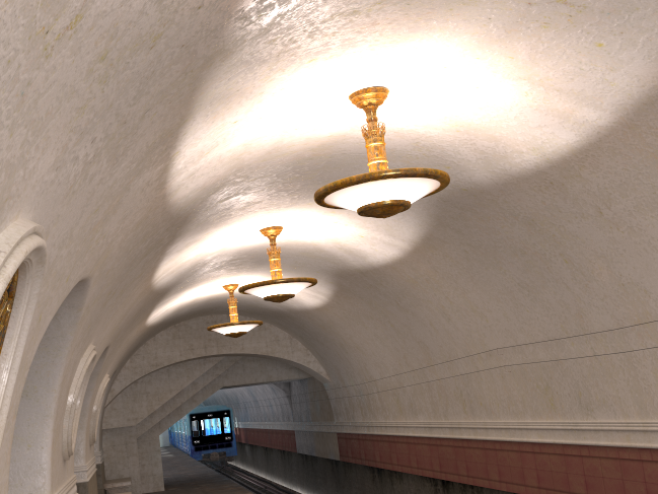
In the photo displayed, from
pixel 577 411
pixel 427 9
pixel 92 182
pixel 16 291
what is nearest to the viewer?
pixel 16 291

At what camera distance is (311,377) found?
24.0 metres

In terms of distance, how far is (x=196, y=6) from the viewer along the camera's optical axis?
3849mm

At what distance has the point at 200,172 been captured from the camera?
714 centimetres

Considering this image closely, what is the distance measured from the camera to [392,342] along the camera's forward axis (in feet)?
50.1

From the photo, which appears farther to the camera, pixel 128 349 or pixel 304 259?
pixel 128 349

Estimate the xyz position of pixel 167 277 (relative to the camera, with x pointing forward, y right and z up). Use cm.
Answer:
(1193, -216, -41)

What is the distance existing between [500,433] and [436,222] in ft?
11.7

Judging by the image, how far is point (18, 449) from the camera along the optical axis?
7503mm

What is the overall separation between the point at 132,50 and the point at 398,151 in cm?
497

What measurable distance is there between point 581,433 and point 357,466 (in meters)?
11.0

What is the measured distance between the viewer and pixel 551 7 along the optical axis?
18.2 ft

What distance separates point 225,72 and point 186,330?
15856 mm

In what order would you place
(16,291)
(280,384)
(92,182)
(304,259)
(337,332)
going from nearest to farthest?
(16,291)
(92,182)
(304,259)
(337,332)
(280,384)

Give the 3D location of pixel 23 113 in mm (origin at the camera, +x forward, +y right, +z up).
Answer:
(2849, -979, 430)

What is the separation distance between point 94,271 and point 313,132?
86.9 inches

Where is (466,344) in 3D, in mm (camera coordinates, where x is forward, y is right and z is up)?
(12428, 1885, -1339)

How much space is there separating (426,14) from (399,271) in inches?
278

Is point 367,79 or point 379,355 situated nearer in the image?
point 367,79

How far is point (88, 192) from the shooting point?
182 inches

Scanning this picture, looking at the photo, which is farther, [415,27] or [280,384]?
[280,384]

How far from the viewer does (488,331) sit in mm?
11580

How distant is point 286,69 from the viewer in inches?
226
